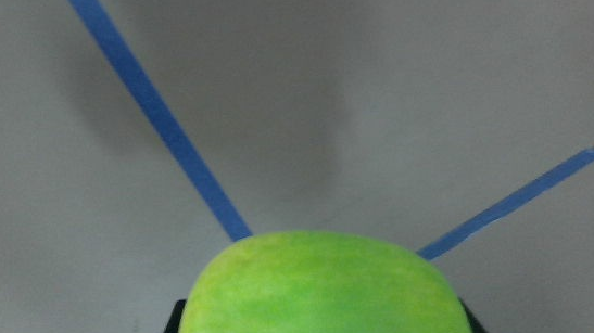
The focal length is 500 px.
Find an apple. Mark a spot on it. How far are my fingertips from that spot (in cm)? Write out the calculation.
Where the fingertips would meet: at (316, 319), depth ≈ 16.0 cm
Apple: at (298, 312), depth ≈ 12.5 cm
Ahead = object depth − fingertip depth = 12.5 − 16.0 = -3.5 cm
Right of the fingertips ≈ -0.7 cm
Down from the fingertips ≈ -1.4 cm
Straight-line distance = √(ahead² + right² + down²) = √((-3.5)² + (-0.7)² + (-1.4)²) = 3.8 cm
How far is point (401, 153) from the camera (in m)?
0.250
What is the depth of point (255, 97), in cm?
22.8
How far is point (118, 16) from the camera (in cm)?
20.8
